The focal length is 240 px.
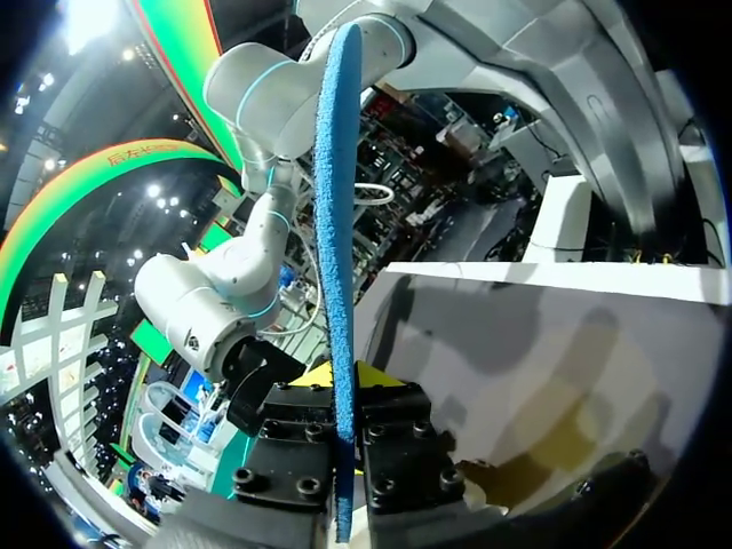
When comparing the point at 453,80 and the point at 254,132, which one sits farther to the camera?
the point at 453,80

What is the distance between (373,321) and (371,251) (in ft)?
6.06

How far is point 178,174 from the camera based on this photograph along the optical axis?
4.01 meters

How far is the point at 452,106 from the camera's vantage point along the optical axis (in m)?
1.50

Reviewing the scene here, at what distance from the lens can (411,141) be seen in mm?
2457

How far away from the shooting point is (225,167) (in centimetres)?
510.4

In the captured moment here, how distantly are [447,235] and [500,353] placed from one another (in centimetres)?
232.4

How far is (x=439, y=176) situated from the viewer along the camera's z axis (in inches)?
100.70

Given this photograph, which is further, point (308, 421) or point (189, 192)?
point (189, 192)

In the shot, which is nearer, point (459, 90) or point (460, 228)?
point (459, 90)

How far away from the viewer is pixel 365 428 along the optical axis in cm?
6.8

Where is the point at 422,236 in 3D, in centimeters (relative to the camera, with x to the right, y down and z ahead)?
(78.4, -45.6, 284.8)

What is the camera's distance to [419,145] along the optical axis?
249.0cm

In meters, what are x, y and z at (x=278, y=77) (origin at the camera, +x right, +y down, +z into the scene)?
(-0.095, -0.234, 0.206)

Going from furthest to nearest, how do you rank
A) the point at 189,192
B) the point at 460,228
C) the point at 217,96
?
the point at 189,192 → the point at 460,228 → the point at 217,96

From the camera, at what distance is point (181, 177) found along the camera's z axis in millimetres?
4167

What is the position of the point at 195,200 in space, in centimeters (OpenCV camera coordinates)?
(-439.5, -197.2, 525.6)

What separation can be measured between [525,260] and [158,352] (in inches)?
309.36

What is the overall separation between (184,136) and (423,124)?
479.2cm

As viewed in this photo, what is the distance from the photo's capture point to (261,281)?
0.31 meters

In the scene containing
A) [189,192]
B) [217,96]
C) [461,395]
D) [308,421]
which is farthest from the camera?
[189,192]

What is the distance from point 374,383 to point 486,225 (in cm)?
212.6

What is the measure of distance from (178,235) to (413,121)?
6371 millimetres
